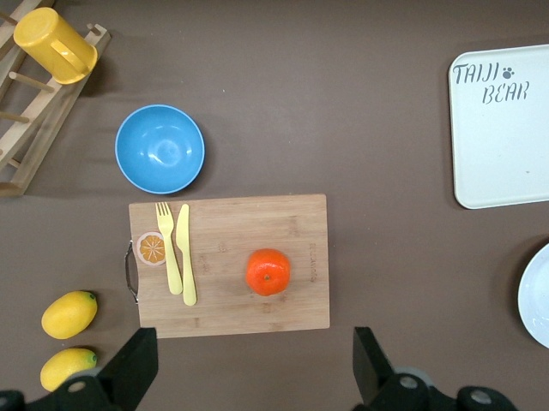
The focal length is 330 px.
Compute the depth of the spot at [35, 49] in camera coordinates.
Approximately 43.0 centimeters
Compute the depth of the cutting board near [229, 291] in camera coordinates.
Approximately 56.9 centimeters
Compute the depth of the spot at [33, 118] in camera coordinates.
Approximately 48.0 centimeters
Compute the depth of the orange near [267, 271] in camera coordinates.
Approximately 50.9 centimeters
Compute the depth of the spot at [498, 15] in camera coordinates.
Approximately 55.7 centimeters
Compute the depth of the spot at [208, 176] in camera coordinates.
Approximately 56.3 centimeters
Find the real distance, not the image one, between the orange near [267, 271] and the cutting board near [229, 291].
Approximately 10.0 centimeters
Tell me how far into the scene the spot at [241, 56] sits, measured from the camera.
Approximately 54.6 centimeters
